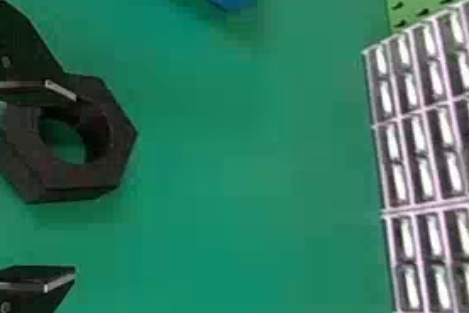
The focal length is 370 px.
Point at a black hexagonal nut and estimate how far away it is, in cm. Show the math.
Position in the image: (49, 180)
Endpoints: (4, 174), (126, 116)
Span in pixels = sqrt((126 - 4)^2 + (174 - 116)^2) = 135 px
Actual span: about 9.1 cm
Depth = focal length * actual span / span in pixels = 370 * 9.1 / 135 = 24.9 cm
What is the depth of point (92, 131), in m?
0.283
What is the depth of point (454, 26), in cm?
59.4
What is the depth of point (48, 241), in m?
0.269
